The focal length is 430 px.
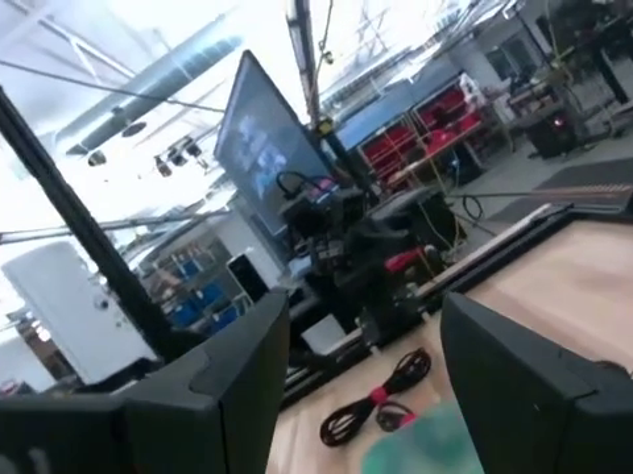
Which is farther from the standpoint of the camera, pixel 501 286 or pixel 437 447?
pixel 501 286

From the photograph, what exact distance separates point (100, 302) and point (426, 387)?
173.82 inches

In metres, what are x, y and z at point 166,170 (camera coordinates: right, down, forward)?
(-1.666, -0.742, 4.767)

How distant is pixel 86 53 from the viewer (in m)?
3.23

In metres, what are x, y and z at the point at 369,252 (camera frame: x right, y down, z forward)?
(0.079, 0.022, 0.622)

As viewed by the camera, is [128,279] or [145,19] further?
[145,19]

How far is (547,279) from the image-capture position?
60.5 cm

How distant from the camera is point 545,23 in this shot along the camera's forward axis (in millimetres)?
4480

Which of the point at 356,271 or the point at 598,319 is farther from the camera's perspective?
the point at 356,271

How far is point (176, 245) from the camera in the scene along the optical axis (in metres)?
5.17

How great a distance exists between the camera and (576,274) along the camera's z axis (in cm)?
56.7

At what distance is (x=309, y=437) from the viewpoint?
624mm

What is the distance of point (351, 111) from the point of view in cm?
504.1

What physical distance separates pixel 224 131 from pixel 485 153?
14.775ft

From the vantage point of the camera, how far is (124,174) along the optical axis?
4705mm

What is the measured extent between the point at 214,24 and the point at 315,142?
2903 mm

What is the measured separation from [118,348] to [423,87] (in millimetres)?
4413
